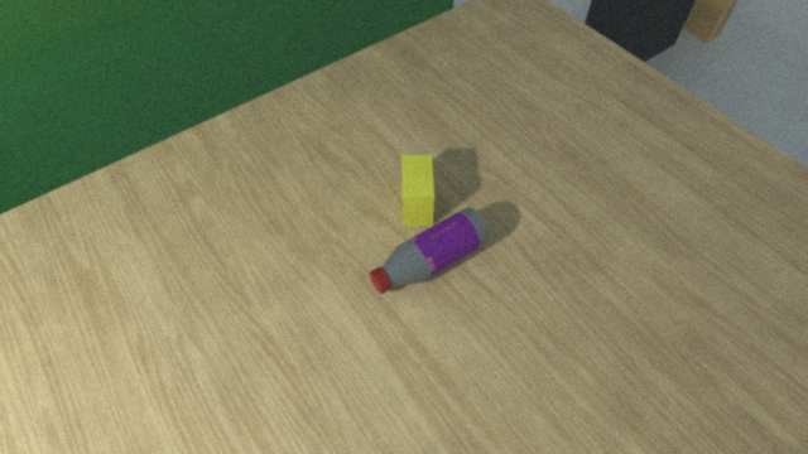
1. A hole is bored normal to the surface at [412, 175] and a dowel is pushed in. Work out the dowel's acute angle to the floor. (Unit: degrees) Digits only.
90
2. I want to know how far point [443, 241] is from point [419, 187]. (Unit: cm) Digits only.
7.8
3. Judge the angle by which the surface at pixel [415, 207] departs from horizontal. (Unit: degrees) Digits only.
90
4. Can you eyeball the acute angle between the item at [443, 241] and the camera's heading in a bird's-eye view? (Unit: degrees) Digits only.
58
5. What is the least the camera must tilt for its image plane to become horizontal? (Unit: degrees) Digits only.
35
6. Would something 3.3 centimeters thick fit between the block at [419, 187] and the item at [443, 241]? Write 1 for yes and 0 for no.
0
